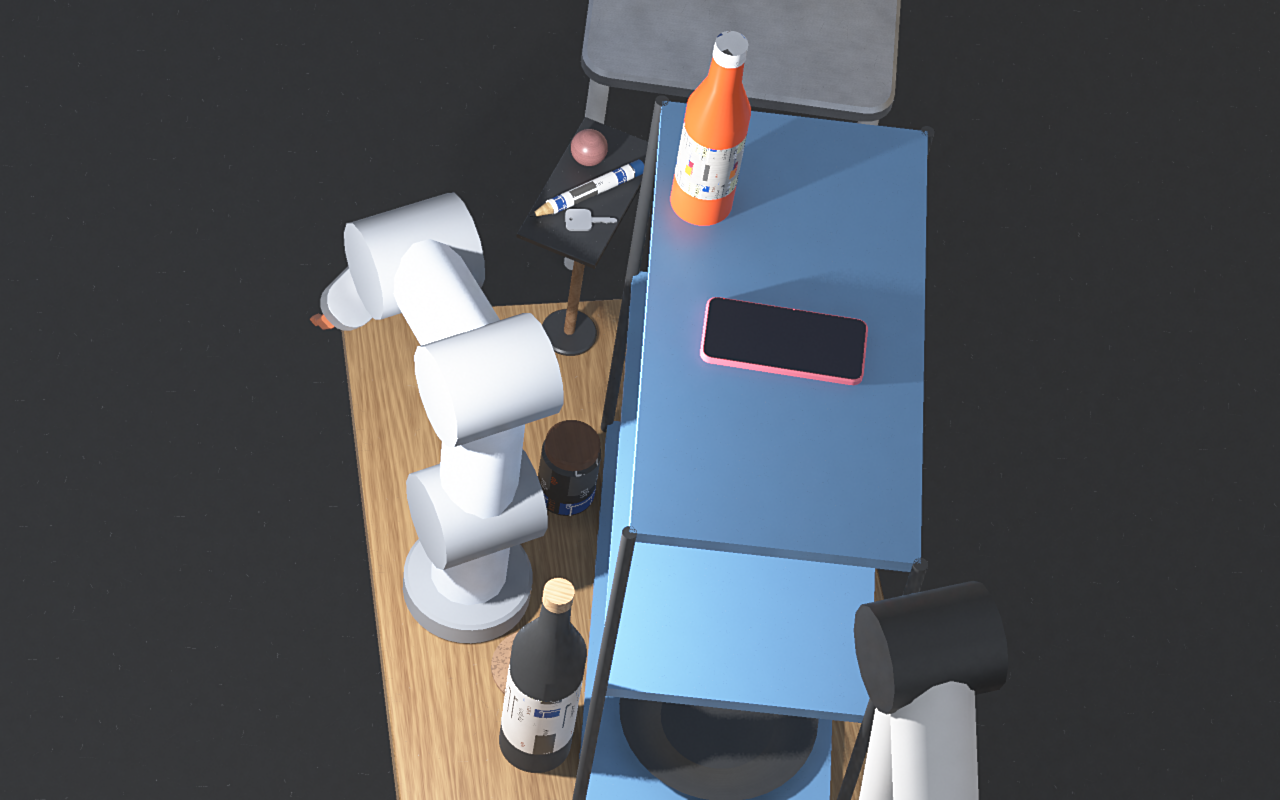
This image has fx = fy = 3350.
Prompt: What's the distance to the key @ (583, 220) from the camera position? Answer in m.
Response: Around 3.58 m.

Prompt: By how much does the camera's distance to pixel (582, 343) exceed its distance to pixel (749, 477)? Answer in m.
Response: About 0.76 m.

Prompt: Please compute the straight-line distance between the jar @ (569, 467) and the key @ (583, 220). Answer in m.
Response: About 0.27 m, straight-line.

